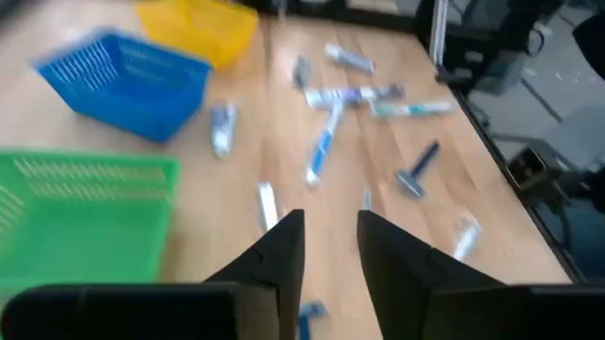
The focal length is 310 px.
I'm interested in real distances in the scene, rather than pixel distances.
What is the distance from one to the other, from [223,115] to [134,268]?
0.678 ft

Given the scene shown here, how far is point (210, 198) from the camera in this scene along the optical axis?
317 mm

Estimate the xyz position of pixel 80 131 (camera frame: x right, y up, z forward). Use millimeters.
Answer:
(-254, 47, 343)

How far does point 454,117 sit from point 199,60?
39.5cm

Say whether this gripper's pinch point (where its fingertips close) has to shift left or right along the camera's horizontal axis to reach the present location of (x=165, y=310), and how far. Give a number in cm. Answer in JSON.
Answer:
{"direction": "left", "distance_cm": 2.6}

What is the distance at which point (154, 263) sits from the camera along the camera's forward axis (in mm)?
227

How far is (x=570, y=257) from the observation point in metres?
0.352

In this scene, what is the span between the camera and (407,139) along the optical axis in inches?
17.27

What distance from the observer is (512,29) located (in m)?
0.696

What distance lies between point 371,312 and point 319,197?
0.128 metres

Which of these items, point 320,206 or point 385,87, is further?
point 385,87

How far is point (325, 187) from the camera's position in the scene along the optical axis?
13.90 inches

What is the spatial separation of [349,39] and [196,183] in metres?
0.456

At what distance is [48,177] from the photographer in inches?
10.01

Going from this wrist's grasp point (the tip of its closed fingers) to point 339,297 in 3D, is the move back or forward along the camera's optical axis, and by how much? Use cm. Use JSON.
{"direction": "forward", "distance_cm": 16.4}

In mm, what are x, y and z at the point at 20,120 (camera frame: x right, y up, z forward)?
(-319, 59, 340)

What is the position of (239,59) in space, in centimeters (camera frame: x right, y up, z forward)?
(-10.7, 18.6, 49.8)

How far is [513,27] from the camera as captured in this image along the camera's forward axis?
2.273ft

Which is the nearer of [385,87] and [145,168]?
[145,168]

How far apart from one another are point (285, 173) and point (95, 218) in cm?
19.1

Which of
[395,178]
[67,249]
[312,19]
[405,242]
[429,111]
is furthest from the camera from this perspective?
[312,19]

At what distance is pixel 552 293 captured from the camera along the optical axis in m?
0.034

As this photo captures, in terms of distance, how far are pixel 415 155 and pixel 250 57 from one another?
12.14 inches

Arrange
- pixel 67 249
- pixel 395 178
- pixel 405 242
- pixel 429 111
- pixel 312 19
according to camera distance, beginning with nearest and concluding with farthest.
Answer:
pixel 405 242 < pixel 67 249 < pixel 395 178 < pixel 429 111 < pixel 312 19

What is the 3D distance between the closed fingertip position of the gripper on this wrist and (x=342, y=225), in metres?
0.219

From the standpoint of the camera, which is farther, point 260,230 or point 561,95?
point 561,95

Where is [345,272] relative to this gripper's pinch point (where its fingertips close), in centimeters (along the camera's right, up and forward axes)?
(2.8, -7.5, 18.0)
